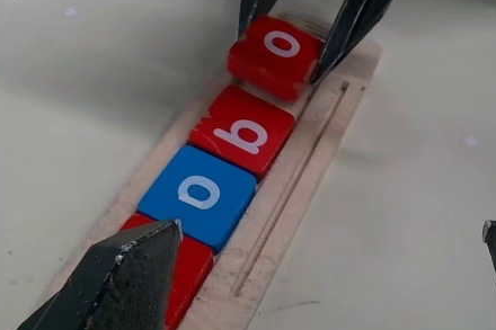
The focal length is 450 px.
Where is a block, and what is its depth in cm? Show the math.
Position in the image: (276, 55)
Opposite edges: (241, 39), (311, 74)
Size in the image = √((311 − 241)² + (74 − 39)²) = 78 px
Actual size ≈ 3.1 cm
Depth = focal length × actual size / size in the image = 450 × 3.1 / 78 = 17.9 cm
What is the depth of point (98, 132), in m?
0.159
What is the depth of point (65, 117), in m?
0.160
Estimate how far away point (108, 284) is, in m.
0.067
